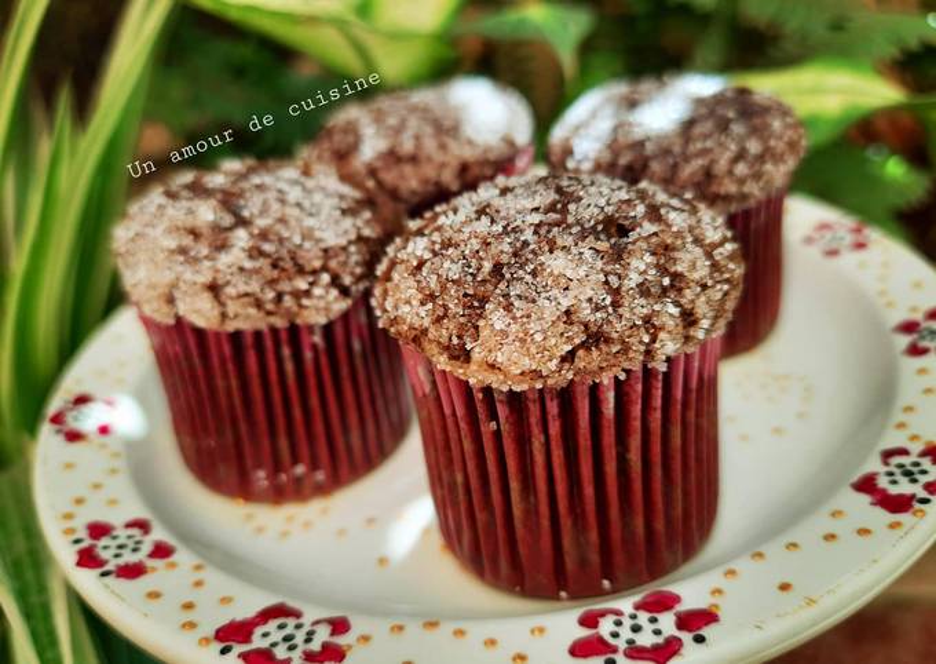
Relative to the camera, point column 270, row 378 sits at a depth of 12.4 inches.
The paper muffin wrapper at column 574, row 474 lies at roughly 10.8 inches from the camera.
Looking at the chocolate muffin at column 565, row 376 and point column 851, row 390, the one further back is point column 851, row 390.
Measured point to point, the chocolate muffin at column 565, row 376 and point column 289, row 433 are 3.3 inches apart.
